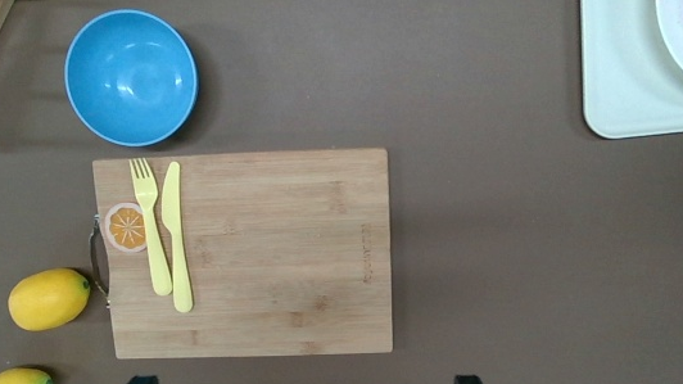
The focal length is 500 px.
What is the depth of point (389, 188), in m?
0.560
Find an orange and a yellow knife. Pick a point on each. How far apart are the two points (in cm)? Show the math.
Orange: at (125, 234), depth ≈ 55.9 cm
Yellow knife: at (171, 198), depth ≈ 55.3 cm
Gap across the image ≈ 6.8 cm
Depth gap = 55.9 - 55.3 = 0.6 cm
Total distance = √(gap across the image² + depth gap²) = √(6.8² + 0.6²) = 6.8 cm
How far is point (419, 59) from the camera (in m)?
0.539
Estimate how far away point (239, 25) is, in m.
0.538
